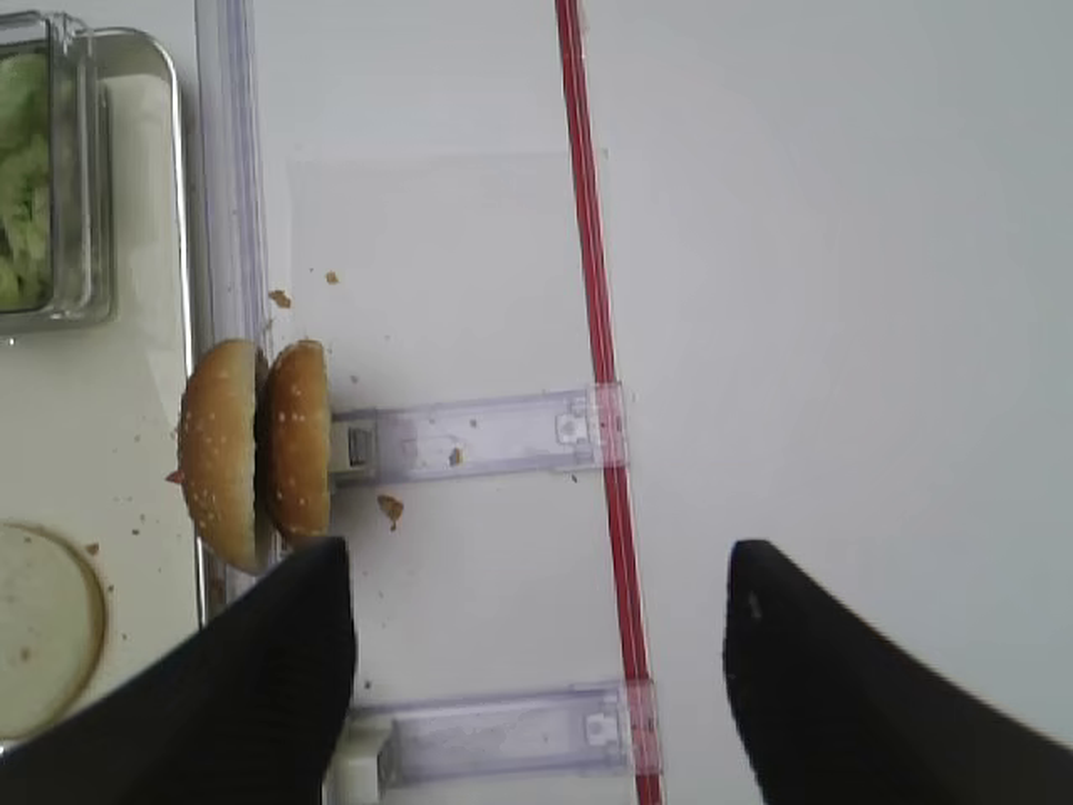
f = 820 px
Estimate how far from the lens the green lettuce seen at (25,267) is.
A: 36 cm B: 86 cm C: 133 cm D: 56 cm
A
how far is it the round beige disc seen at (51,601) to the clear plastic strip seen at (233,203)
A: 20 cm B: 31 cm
A
